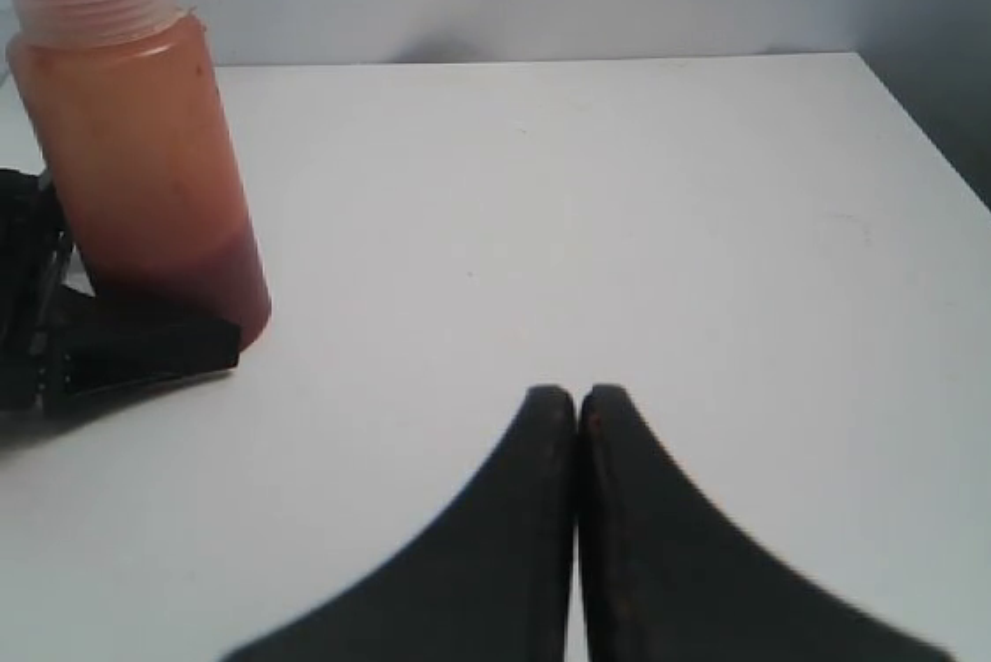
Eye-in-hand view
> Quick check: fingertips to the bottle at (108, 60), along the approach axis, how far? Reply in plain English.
Measured along the approach axis, the fingertips are short of the bottle at (108, 60) by 24.2 cm.
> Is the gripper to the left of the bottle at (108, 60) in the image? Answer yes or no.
No.
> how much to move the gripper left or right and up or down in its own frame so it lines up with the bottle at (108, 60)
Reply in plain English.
The sideways and vertical offset from the gripper's axis to the bottle at (108, 60) is 17.3 cm to the left and 2.4 cm up.
